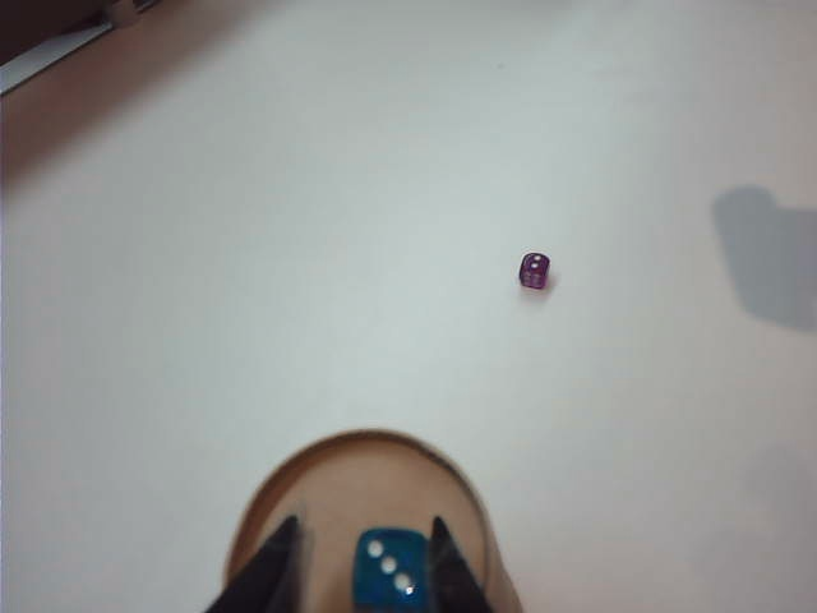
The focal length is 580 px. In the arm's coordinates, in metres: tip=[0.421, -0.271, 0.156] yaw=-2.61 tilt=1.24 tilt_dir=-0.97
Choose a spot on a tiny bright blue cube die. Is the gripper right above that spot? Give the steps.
Tiny bright blue cube die: pixel (391, 571)
Where the gripper would land: (381, 566)
Offset right in the picture ≈ 0.002 m
Offset up in the picture ≈ 0.000 m
Picture right, in the arm's axes = (cos(yaw), sin(yaw)) = (cos(-2.61), sin(-2.61)) = (-0.862, -0.507)
Picture up, in the arm's axes = (-sin(yaw), cos(yaw)) = (0.507, -0.862)
Move = offset right * picture right + offset up * picture up = 0.002 * (-0.862, -0.507) + 0.000 * (0.507, -0.862) = (-0.002, -0.001) m
Target = tip + move = (0.421, -0.271) + (-0.002, -0.001) = (0.419, -0.272) m
Length of the move = sqrt((-0.002)^2 + (-0.001)^2) = 0.002 m
Lined up (within 0.02 m)? 0.002 < 0.02, so yes
